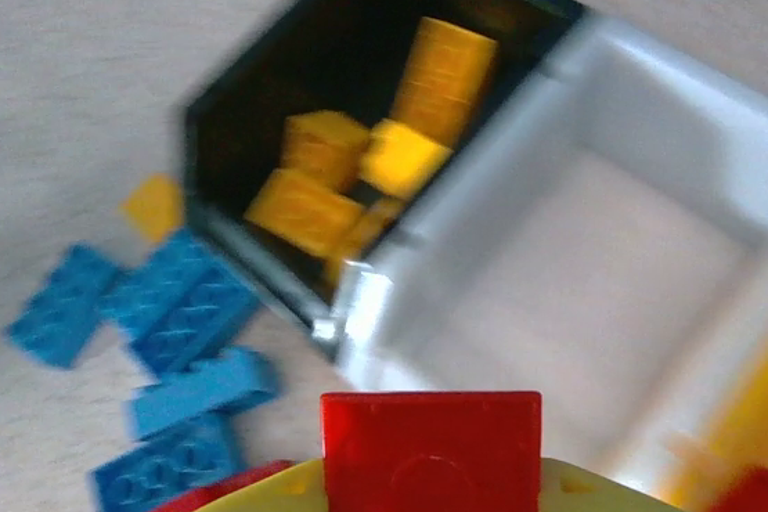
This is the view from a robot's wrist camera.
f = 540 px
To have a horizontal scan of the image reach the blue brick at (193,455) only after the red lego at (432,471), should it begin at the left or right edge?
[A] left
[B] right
B

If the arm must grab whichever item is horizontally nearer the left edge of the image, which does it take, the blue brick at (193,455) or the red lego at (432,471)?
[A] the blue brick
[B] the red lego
A

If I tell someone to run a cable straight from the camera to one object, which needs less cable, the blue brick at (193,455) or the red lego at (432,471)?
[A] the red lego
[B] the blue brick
A

